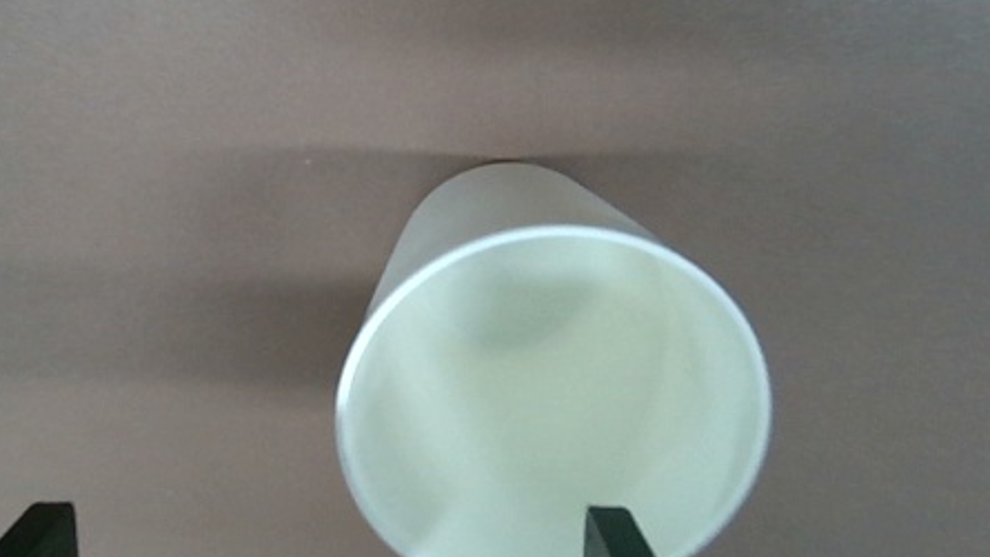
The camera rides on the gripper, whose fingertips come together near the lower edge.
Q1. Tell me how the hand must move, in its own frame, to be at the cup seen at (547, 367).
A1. 5.3 cm to the right, 2.0 cm up and 6.3 cm forward

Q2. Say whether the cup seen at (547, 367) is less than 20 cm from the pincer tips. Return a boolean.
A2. True

